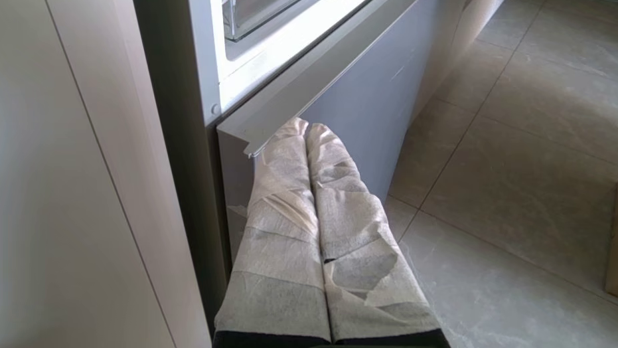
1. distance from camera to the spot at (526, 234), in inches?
54.2 in.
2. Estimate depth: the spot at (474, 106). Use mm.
The depth is 1761 mm.
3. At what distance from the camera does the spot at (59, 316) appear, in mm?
Maybe 385 mm.
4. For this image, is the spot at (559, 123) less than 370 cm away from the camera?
Yes
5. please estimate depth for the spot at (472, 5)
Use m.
It's 1.553 m away.
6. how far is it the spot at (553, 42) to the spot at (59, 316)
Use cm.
About 233.0 cm, straight-line.
